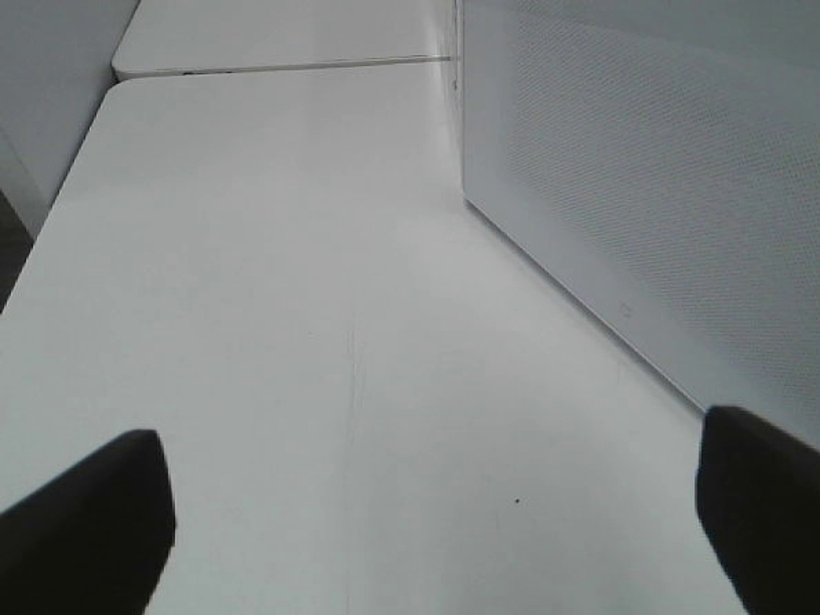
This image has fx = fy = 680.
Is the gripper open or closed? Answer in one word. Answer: Open
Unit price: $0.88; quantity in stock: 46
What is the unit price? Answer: The unit price is $0.88.
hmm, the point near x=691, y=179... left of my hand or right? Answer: I'm going with right.
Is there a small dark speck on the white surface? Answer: Yes, there is a small dark speck on the white surface.
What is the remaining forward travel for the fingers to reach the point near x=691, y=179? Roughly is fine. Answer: Still 0.23 m.
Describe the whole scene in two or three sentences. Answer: The photo looks down at a mostly bare white surface, with a grey, finely textured panel standing along the right side. Two dark gripper fingers show at the lower left and lower right edges.
